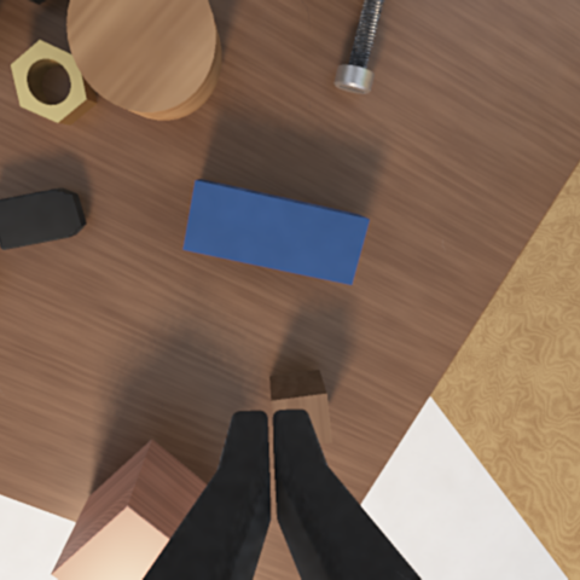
How far must the end effector move forward until its tips are level with the cube at <129, 518>? Measure in centimeters. A rough figure will do. Answer in JSON.
=> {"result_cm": 6}
Is the plug at <28, 219> at a distance of less than 29 cm from the tips of the gripper fingers? Answer in JSON.
=> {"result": true}
Would the hand remain short of the nut at <34, 75> following a 16 cm forward move along its axis? Answer in JSON.
=> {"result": false}
How far off are the gripper fingertips from the cylinder at <146, 53>? Measure in centimeters. A rough figure will do. Answer in JSON.
=> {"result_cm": 13}
How far in the gripper's pointing direction does the bolt at <360, 52> lie beyond the fingertips? Measure in centimeters. A rough figure will do. Answer in JSON.
=> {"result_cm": 10}
